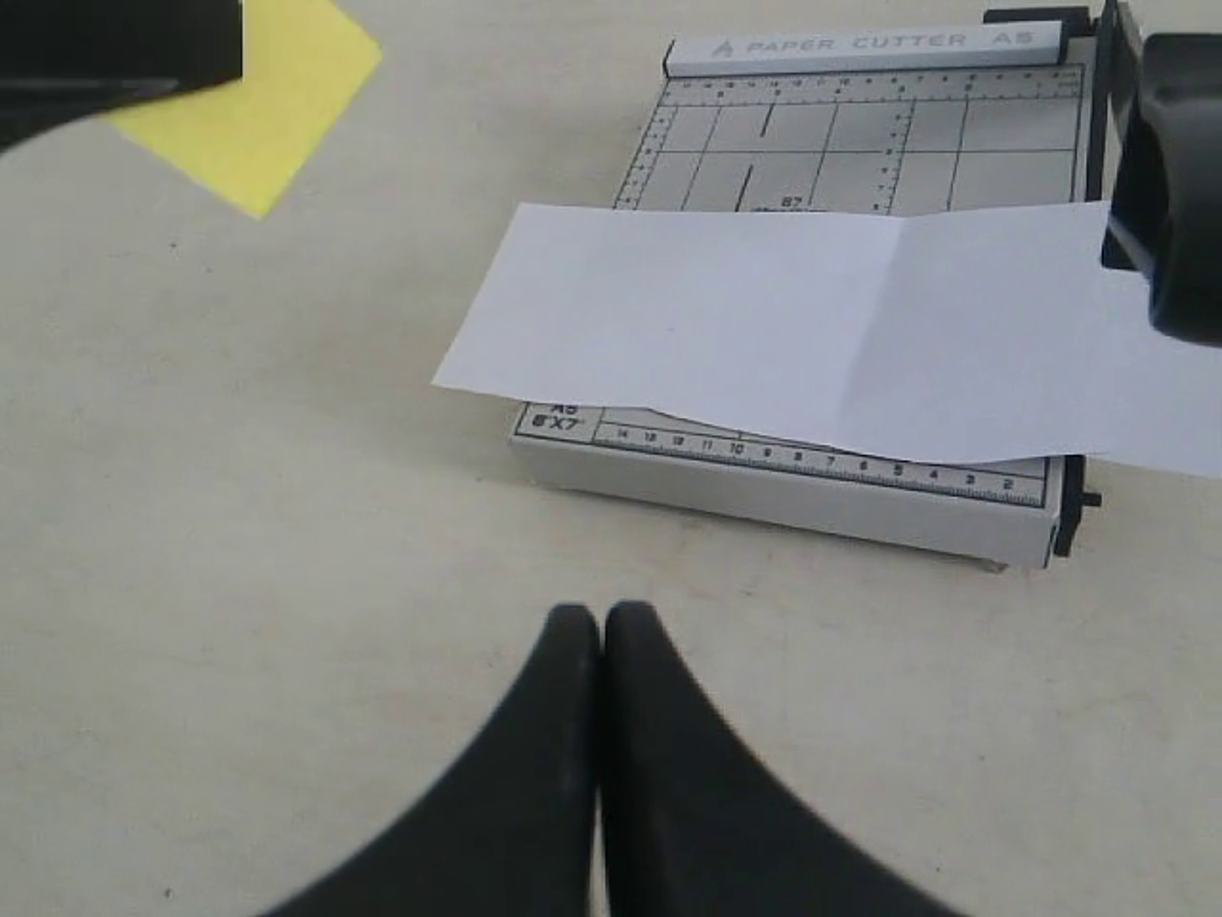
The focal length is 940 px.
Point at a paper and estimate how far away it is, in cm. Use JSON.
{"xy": [948, 339], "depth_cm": 30.5}
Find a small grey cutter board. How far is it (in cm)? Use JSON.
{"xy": [905, 123], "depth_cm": 37.6}
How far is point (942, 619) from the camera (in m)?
0.29
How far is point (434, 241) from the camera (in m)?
0.47
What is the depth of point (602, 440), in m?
0.32
